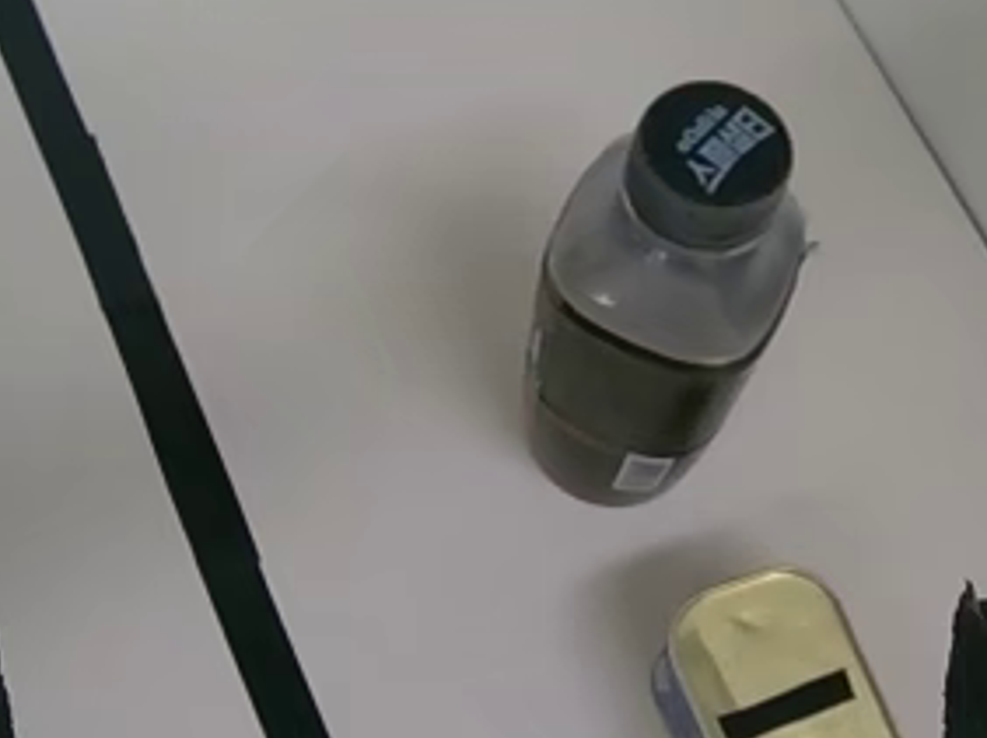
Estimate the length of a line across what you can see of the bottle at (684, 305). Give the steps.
Physical size ~ 6.5 cm
Edge pixels: (550, 238), (766, 346)
Size in pixels = sqrt((766 - 550)**2 + (346 - 238)**2) = 241 px
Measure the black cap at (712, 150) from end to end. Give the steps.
Physical size ~ 4.2 cm
Edge pixels: (682, 243), (734, 87)
Size in pixels = sqrt((734 - 682)**2 + (243 - 87)**2) = 164 px
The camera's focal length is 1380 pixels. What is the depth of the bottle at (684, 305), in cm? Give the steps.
Distance = focal length * physical size / size in pixels = 1380 * 6.5 / 241 = 37.2 cm
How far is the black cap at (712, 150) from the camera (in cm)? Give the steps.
Distance = focal length * physical size / size in pixels = 1380 * 4.2 / 164 = 35.3 cm
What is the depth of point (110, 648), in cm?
43.6
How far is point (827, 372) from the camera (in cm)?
50.6
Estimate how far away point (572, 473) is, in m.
0.46
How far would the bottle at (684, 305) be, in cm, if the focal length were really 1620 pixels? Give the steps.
Distance = focal length * physical size / size in pixels = 1620 * 6.5 / 241 = 43.7 cm
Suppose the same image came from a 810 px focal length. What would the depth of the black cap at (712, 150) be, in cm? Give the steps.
Distance = focal length * physical size / size in pixels = 810 * 4.2 / 164 = 20.7 cm
